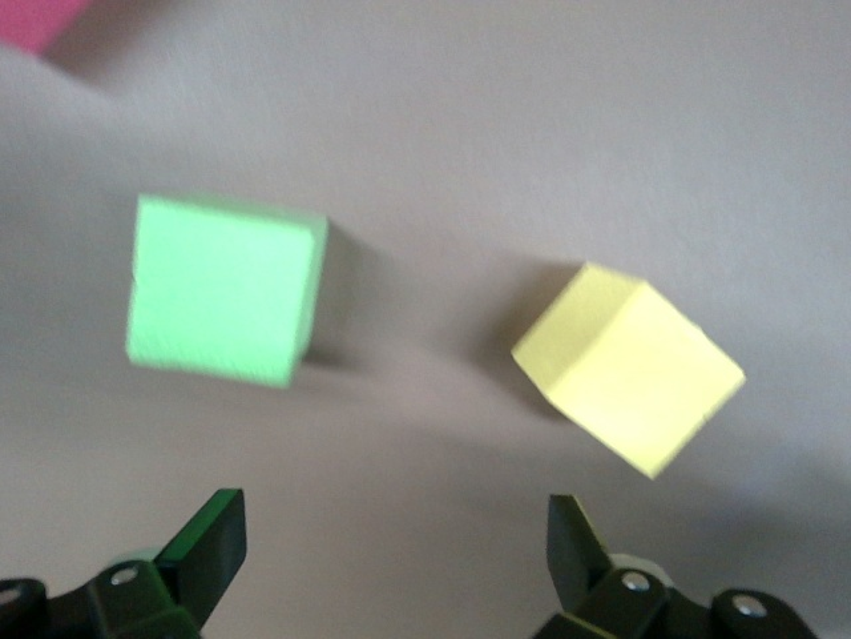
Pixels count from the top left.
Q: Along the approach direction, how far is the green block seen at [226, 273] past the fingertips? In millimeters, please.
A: 29 millimeters
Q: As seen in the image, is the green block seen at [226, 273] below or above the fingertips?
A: above
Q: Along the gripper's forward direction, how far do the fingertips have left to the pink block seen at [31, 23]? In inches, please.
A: 2 inches
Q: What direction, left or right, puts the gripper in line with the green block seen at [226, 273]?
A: left
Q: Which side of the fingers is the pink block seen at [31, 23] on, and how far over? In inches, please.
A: left: 6 inches
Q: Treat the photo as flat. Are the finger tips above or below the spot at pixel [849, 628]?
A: above
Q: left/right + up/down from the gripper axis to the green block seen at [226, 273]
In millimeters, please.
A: left: 63 millimeters; up: 79 millimeters
